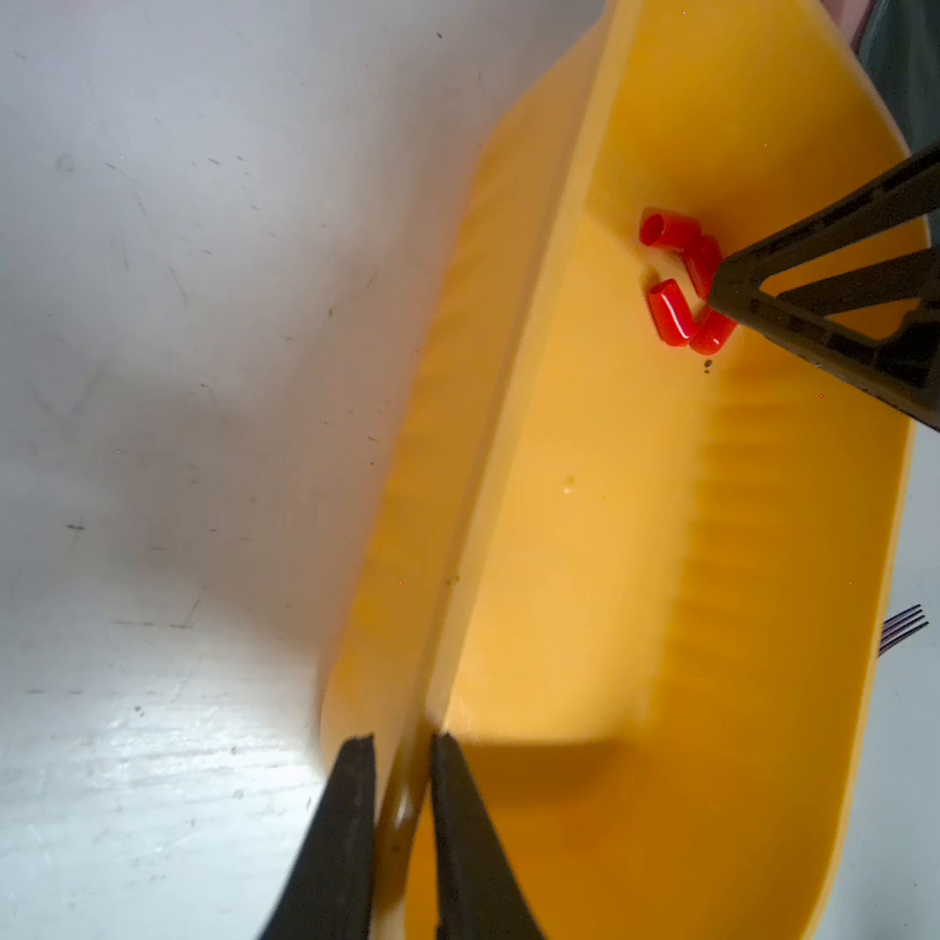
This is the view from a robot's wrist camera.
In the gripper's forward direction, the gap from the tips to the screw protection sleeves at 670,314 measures 128 mm.
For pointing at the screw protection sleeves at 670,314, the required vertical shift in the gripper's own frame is up.
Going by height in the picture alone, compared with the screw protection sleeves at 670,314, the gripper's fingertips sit lower.
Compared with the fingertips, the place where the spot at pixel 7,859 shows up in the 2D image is lower.
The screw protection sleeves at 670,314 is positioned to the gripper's right.
